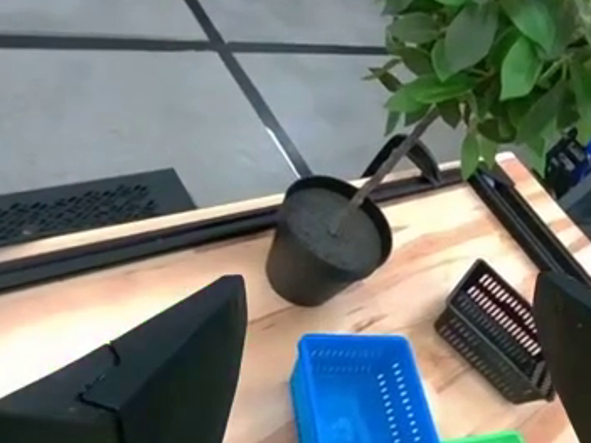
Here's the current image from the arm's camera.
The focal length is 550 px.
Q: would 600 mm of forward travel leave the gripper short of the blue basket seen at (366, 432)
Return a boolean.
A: false
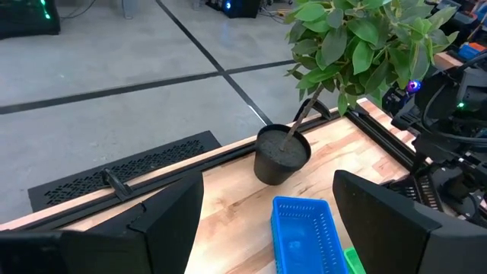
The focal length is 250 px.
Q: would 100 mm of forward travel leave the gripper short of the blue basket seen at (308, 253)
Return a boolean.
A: true
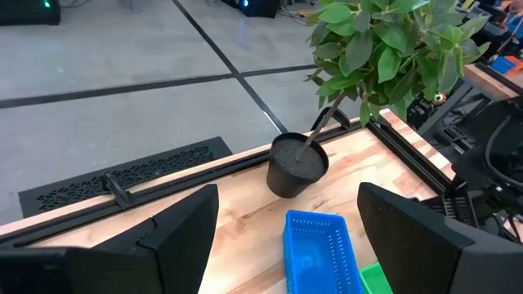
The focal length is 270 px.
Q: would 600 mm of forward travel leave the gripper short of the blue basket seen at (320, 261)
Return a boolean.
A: false
